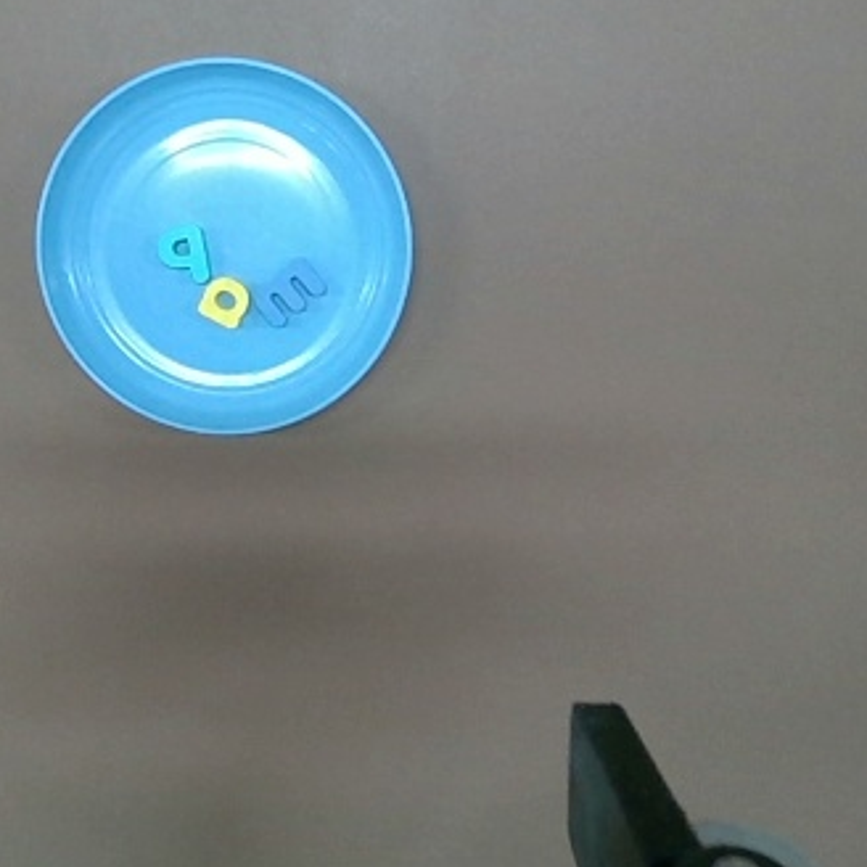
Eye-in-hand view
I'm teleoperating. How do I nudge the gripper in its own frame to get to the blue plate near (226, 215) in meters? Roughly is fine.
0.05 m left, 0.09 m up and 0.40 m forward in the hand's frame.

